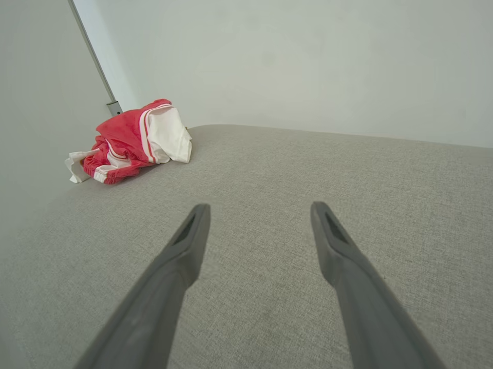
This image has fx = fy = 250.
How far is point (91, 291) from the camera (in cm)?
23.6
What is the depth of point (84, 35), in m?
0.883
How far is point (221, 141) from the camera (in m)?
0.465
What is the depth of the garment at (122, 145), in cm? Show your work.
Actual span ≈ 20.6 cm
Edge pixels: (65, 162), (184, 127)
Apparent span = sqrt((184 - 65)^2 + (162 - 127)^2) = 124 px
Distance from the camera = focal length * actual span / apparent span = 250 * 20.6 / 124 = 41.5 cm
